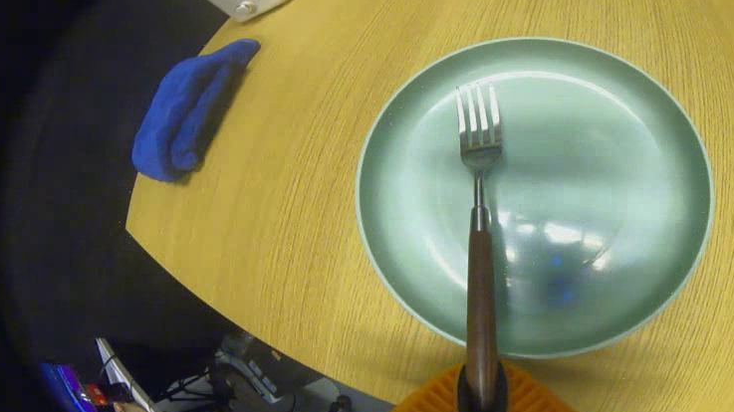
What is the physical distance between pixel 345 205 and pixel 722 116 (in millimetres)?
286

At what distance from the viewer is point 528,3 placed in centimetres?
21.1

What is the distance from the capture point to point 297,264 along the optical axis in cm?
24.5

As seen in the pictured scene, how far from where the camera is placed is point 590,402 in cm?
12.4

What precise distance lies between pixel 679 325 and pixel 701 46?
0.261m

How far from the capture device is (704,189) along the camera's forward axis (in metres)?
0.101

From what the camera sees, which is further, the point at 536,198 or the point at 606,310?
the point at 536,198

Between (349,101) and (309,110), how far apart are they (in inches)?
1.65

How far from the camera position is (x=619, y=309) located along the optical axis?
0.403 feet

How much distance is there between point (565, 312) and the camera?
5.53 inches

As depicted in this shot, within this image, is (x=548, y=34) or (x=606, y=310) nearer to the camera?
(x=606, y=310)

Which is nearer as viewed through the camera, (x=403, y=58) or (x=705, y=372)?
(x=705, y=372)

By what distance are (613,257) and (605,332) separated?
0.049m

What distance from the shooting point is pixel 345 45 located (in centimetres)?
29.0

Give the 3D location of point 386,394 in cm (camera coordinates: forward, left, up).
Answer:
(18.9, -0.3, -14.5)

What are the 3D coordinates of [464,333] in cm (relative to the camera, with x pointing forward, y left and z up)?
(15.1, -4.7, -7.6)

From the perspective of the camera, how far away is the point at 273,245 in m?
0.262

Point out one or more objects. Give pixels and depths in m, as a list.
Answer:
- round wooden worktop [309, 198]: 0.253 m
- green plate [627, 118]: 0.146 m
- fork [480, 268]: 0.146 m
